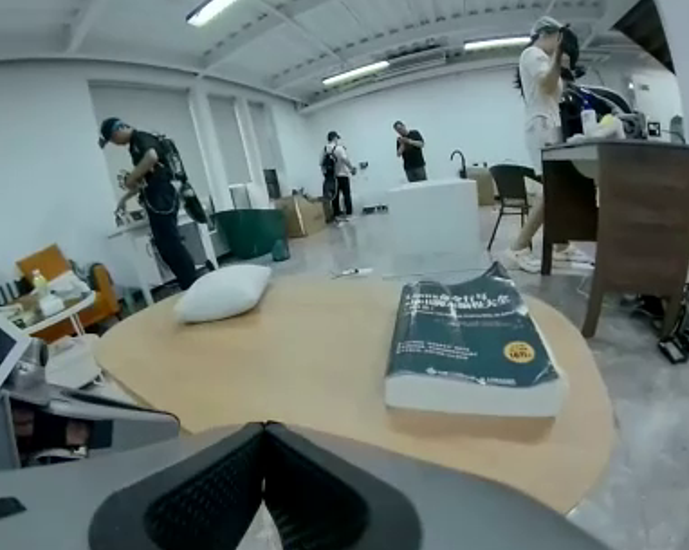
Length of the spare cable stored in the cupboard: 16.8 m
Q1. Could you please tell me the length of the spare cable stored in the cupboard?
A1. The spare cable is 16.8 m long.

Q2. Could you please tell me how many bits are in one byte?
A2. Eight bits

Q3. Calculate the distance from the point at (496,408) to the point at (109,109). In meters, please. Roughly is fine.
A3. Around 3.7 m

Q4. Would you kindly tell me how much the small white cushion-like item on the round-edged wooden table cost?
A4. I'm sorry, but the photo can't tell me what it cost.

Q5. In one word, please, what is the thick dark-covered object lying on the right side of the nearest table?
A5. Book

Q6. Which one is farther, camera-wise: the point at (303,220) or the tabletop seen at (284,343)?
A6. The point at (303,220)

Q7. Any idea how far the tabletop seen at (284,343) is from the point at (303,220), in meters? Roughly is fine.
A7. Around 4.0 m

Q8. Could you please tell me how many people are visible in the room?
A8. Four people

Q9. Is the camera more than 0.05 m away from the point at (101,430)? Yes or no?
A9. Yes

